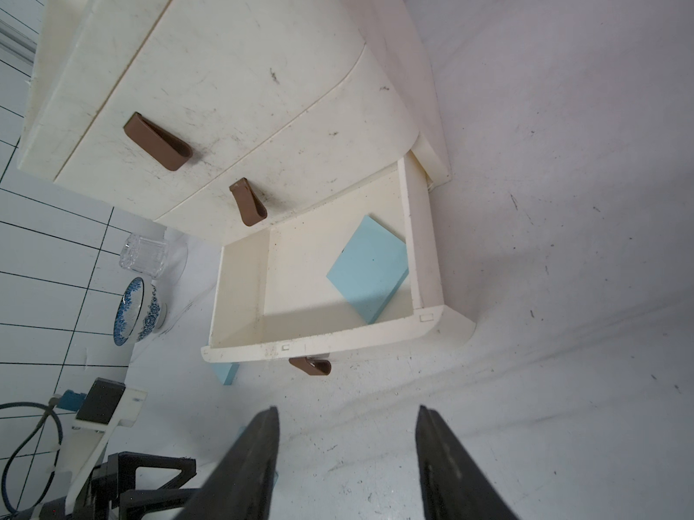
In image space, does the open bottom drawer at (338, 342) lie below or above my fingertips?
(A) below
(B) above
B
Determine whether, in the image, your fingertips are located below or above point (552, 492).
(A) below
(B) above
B
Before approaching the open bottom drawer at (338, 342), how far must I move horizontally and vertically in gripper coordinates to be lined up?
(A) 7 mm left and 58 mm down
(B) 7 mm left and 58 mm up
A
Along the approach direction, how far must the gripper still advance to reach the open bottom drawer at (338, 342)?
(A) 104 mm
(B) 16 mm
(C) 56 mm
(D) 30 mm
A
